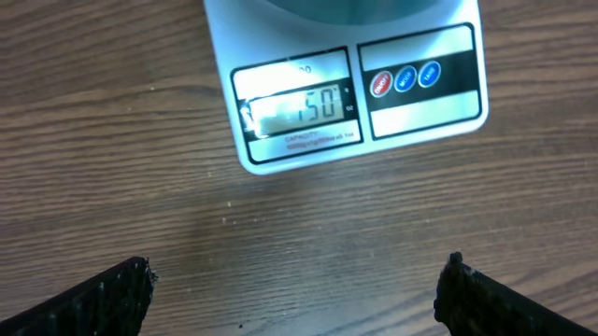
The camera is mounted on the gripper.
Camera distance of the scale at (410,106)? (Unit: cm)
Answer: about 17.8 centimetres
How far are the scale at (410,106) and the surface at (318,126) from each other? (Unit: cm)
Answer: about 5.6 centimetres
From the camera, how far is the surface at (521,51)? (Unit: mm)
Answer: about 195 millimetres
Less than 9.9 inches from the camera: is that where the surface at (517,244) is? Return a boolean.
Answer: true
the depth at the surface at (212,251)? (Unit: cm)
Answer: about 19.5 centimetres
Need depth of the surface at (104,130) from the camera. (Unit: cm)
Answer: about 19.1 centimetres
